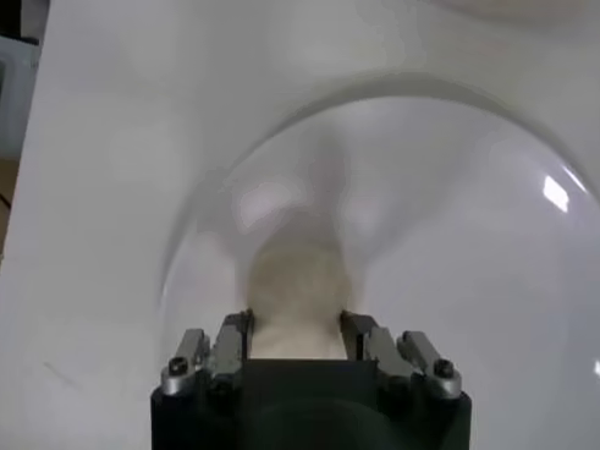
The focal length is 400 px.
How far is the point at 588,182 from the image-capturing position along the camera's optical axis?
11.69 inches

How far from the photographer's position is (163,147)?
0.26 meters

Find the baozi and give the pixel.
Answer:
[298,286]

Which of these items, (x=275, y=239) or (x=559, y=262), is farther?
(x=559, y=262)

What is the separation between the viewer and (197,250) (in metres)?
0.24

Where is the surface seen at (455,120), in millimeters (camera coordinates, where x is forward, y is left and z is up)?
(253, -96, 65)

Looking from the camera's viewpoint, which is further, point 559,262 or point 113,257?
point 559,262

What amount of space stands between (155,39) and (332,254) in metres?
0.18

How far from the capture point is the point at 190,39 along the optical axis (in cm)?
25.7

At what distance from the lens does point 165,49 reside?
255mm

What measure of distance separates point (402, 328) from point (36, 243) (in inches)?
9.81

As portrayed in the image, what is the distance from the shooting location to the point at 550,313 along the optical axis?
28.6cm

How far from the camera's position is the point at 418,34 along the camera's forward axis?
27.7 centimetres

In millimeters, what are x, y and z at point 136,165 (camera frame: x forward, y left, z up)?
(255, 107, 39)

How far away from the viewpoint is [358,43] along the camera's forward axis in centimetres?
27.2

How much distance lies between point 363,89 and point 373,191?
70 mm

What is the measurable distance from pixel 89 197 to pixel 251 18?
0.16 metres
